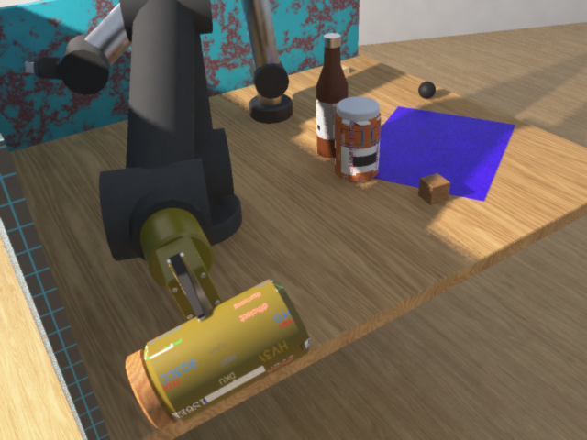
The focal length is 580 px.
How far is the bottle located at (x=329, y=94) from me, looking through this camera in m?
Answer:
1.071m
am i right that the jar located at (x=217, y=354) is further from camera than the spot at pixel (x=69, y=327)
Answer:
no
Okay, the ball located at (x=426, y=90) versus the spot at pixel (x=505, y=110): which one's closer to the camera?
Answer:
the ball located at (x=426, y=90)
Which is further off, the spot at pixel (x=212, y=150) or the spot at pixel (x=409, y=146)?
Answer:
the spot at pixel (x=409, y=146)
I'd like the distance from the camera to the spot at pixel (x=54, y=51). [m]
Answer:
1.207m
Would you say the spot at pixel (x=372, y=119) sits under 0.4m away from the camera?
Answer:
no
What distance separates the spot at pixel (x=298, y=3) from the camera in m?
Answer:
1.475m
